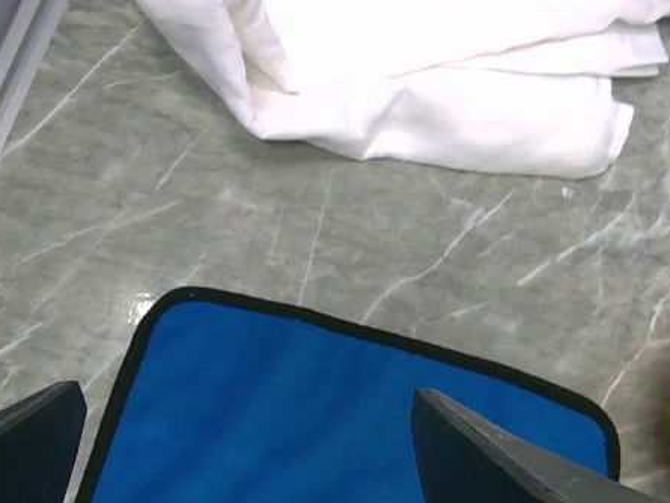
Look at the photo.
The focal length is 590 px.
Pulling the white cloth at (470, 65) to centre it in the picture: is the trailing edge its left or right side? Answer: Right.
If the white cloth at (470, 65) were nudged toward the picture's centre line, which way would it travel, left or right? Answer: Left.
